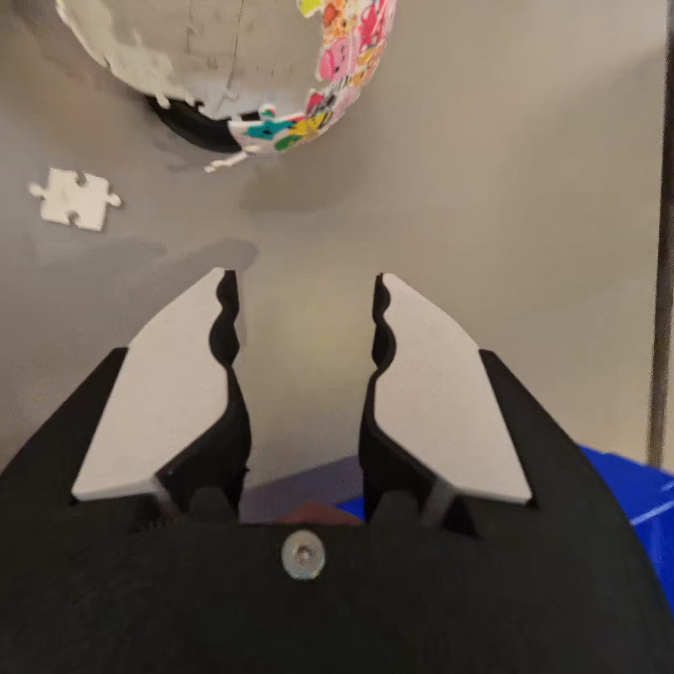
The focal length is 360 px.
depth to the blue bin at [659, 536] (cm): 27.3
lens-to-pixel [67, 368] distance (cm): 18.7
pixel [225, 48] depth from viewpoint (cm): 11.2
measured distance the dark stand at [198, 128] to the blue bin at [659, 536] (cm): 38.7
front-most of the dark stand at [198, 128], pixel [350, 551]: pixel [350, 551]
